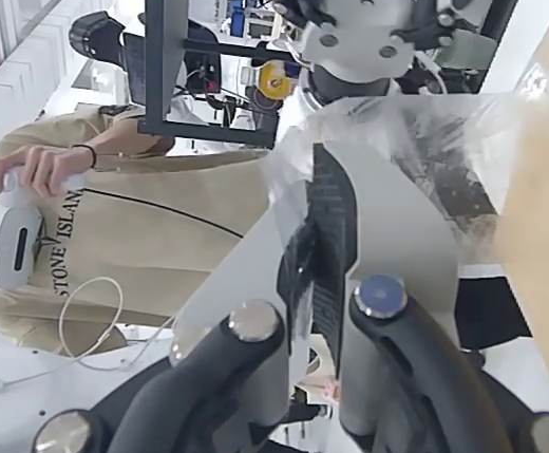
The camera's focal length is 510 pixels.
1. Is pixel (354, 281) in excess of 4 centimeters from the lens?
yes
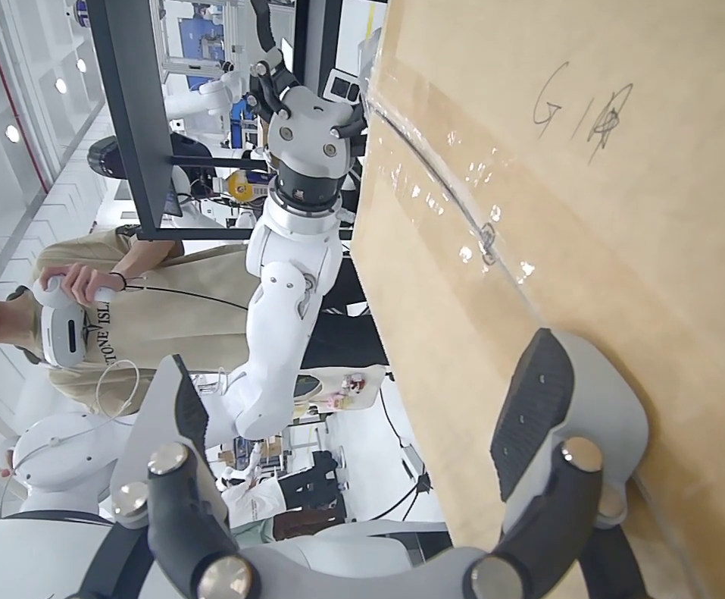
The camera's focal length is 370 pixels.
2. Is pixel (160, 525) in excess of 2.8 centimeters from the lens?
yes
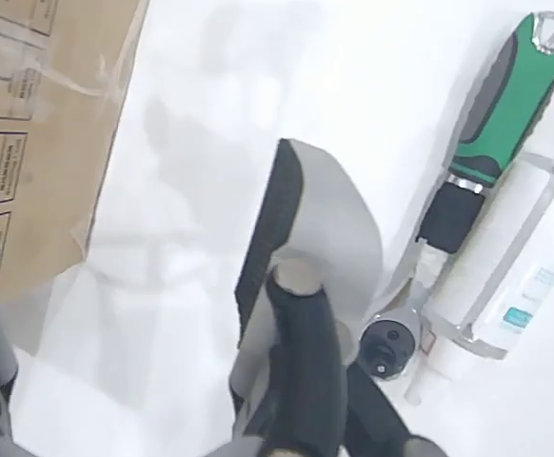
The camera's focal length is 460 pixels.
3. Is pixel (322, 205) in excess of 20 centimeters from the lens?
no
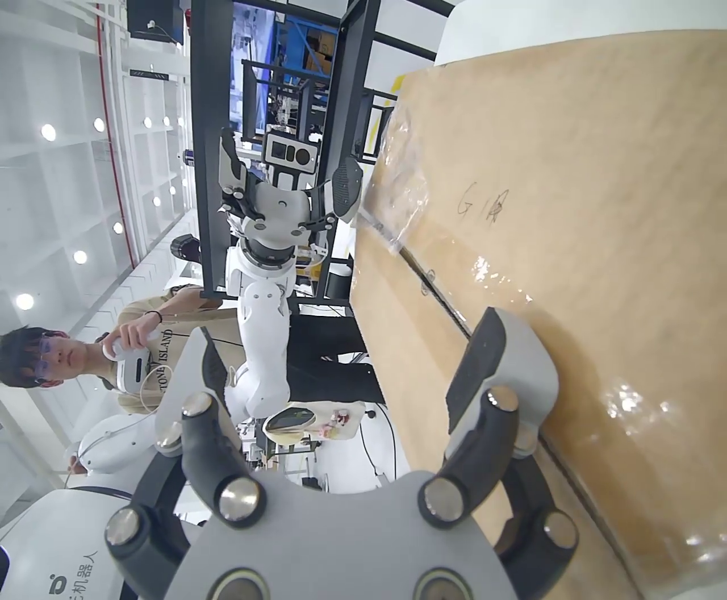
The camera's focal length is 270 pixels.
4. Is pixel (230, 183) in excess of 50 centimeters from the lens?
no
